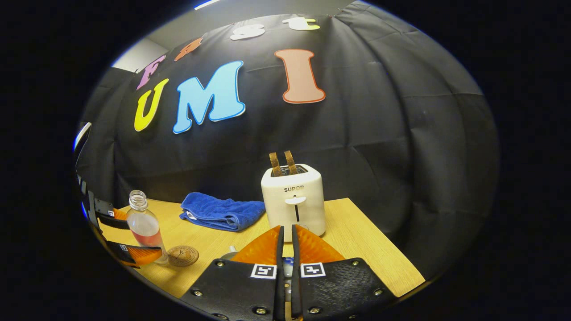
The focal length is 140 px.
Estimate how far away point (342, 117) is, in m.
0.460
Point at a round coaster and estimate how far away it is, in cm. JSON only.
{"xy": [183, 253], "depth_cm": 18.9}
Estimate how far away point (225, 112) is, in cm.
44.0
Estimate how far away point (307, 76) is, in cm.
44.3
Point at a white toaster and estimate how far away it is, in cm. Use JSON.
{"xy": [292, 192], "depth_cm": 24.2}
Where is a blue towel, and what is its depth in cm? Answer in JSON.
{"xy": [221, 214], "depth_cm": 37.2}
